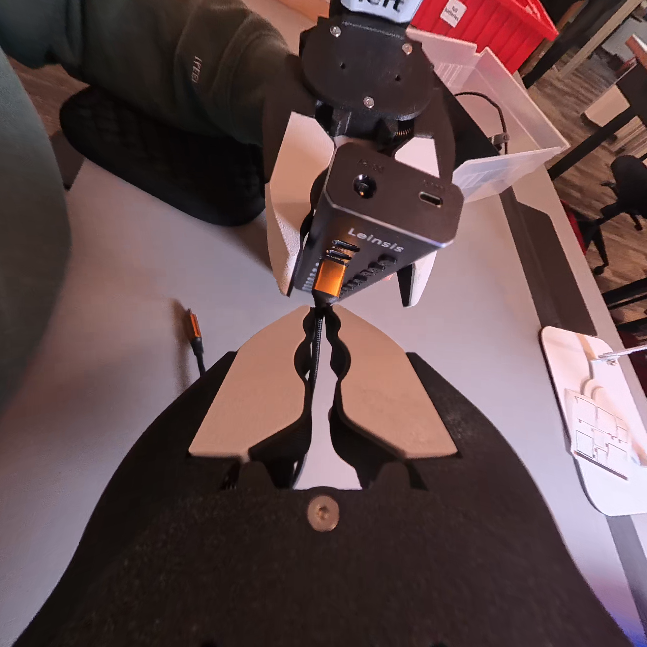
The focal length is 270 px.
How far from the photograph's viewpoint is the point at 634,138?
3.581 metres

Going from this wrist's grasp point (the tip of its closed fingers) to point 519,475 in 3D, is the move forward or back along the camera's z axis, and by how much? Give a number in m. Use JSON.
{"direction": "back", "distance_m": 0.085}

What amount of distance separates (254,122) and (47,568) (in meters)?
0.314

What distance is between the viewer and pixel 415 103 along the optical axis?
0.146m

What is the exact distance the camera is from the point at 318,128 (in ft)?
0.460

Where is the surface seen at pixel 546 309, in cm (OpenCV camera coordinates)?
(33.5, -2.1, 40.8)

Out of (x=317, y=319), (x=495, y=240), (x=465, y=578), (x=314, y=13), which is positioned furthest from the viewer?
(x=314, y=13)

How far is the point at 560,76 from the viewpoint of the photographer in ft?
13.448

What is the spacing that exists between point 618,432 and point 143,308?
1.804 ft

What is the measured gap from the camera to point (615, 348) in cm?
43.7

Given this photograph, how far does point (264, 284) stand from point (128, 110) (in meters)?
0.199

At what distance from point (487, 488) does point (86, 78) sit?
395mm

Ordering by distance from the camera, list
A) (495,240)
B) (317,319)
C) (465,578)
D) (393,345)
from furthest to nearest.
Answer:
(495,240), (317,319), (393,345), (465,578)

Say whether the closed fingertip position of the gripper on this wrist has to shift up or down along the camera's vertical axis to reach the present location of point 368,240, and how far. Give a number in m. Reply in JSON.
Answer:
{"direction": "up", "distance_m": 0.025}

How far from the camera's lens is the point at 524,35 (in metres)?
0.563

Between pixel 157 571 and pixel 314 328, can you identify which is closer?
pixel 157 571

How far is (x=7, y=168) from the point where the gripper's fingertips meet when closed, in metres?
0.195

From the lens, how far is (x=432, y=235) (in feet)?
0.323

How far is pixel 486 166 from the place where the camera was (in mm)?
311

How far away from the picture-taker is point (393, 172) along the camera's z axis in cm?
9.7

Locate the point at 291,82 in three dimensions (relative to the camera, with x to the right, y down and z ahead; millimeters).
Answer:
(-16, -125, 140)

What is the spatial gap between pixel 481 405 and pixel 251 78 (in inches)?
14.30

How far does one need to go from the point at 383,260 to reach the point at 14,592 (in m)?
0.250

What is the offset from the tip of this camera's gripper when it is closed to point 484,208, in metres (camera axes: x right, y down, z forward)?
(0.268, -0.183, 0.306)

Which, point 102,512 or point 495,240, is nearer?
point 102,512

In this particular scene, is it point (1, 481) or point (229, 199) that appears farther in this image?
point (229, 199)

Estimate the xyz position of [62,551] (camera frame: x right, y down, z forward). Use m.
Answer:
(-0.145, 0.127, 0.151)
